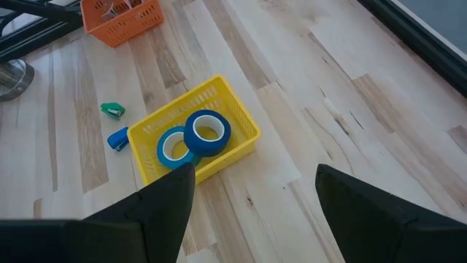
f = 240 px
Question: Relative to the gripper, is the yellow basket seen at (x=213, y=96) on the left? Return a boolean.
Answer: true

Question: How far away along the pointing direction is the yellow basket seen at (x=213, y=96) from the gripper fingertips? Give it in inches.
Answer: 9.6 in

